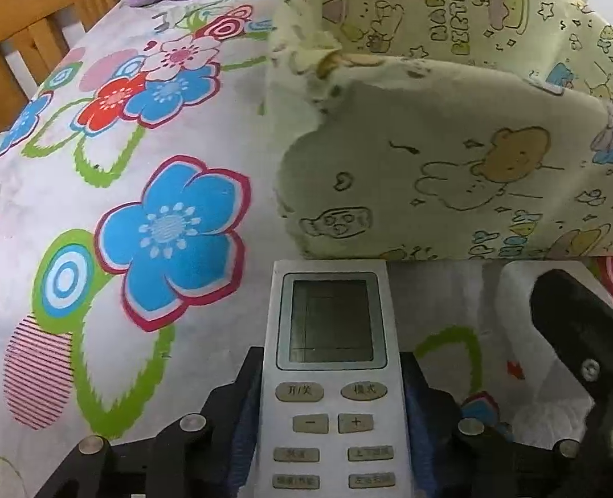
Q1. What's the depth of the point at 579,142 in this frame?
Options: 2.3 cm | 4.1 cm | 7.5 cm
A1. 7.5 cm

Q2. What's the depth of the point at 286,342 in this frame?
Options: 4.2 cm | 6.8 cm | 11.0 cm | 2.6 cm
A2. 11.0 cm

Q3. What's the depth of the point at 183,243 in this frame?
Options: 16.3 cm | 35.0 cm | 75.4 cm | 162.3 cm
A3. 16.3 cm

Q4. What's the depth of the point at 378,423 in this frame?
Options: 8.8 cm | 31.7 cm | 13.5 cm | 20.7 cm
A4. 8.8 cm

Q5. What's the depth of the point at 364,28 in this frame?
Options: 18.6 cm | 38.3 cm
A5. 18.6 cm

Q6. What's the depth of the point at 477,492 in this frame?
Options: 1.6 cm | 8.6 cm | 4.9 cm | 2.8 cm
A6. 4.9 cm

Q7. Say the depth of the point at 150,124.
Options: 10.7 cm | 20.8 cm
A7. 20.8 cm

